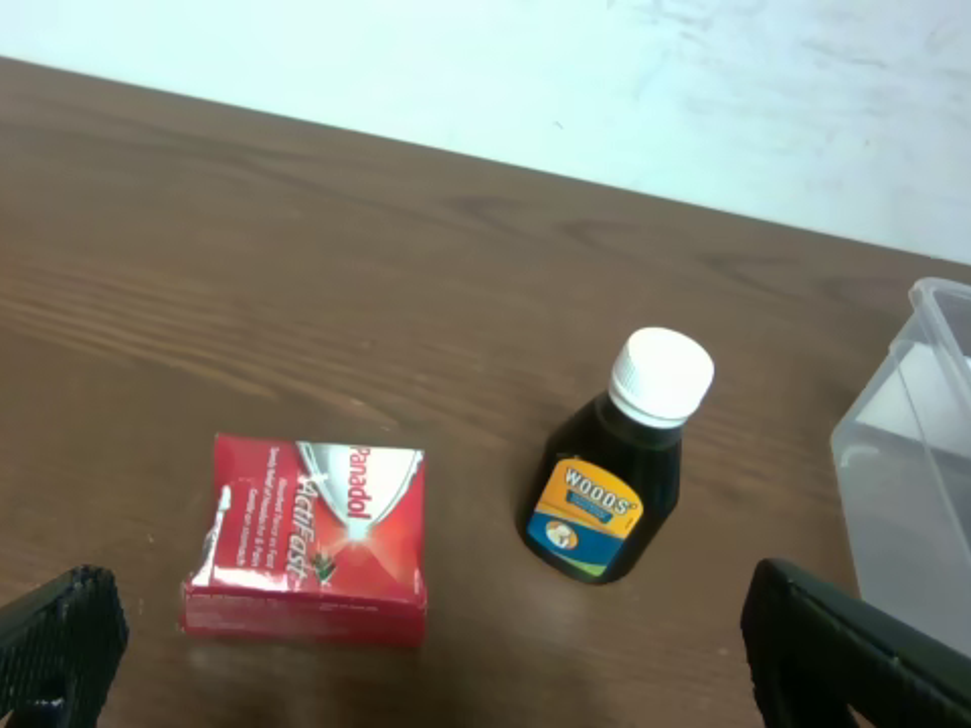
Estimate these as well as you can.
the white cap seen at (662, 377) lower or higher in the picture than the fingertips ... higher
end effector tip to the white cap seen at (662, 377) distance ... 14.7 centimeters
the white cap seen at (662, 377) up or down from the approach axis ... down
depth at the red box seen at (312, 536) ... 23.8 centimeters
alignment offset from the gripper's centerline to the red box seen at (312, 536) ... 3.7 centimeters left, 8.8 centimeters down
